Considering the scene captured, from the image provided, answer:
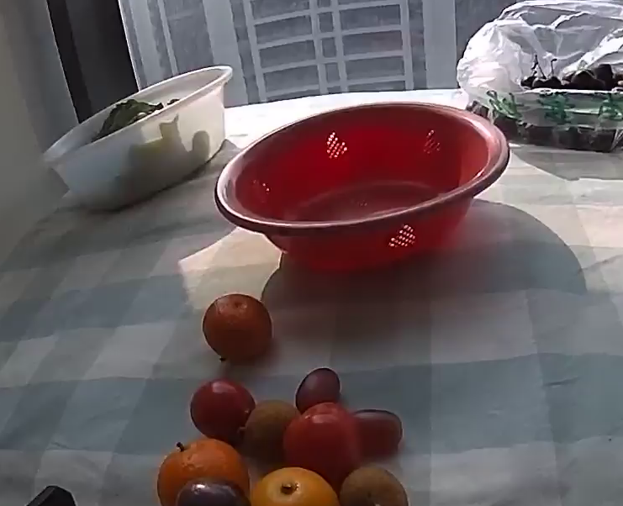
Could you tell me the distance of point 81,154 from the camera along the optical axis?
0.464 m

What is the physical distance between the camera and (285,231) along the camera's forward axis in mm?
279

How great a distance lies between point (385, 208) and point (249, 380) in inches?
7.02

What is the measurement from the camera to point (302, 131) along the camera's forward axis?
41.9 centimetres

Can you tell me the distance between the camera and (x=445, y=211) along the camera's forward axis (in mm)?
271

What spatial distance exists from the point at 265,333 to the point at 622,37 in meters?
0.485

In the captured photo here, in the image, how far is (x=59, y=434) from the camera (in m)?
0.263

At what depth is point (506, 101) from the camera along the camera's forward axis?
436mm

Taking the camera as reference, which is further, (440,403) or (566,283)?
(566,283)

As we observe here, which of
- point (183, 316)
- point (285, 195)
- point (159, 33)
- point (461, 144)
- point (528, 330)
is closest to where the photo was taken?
point (528, 330)

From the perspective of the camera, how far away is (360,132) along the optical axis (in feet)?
1.383

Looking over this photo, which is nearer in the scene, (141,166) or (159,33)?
(141,166)

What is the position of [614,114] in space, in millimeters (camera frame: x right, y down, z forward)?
(255, -140, 395)

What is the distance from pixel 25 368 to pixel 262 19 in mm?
579

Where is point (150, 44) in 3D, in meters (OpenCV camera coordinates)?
(-0.268, -0.337, 0.749)

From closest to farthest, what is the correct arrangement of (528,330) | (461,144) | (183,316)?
(528,330) → (183,316) → (461,144)

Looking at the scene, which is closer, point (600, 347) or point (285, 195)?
point (600, 347)

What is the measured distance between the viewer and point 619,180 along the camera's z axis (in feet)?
1.219

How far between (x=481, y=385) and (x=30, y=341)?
330mm

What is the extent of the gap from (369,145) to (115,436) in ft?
0.952

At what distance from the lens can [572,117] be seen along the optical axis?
16.43 inches

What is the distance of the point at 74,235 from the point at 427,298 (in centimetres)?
38.2

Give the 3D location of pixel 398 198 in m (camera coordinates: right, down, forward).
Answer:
(0.065, -0.042, 0.393)
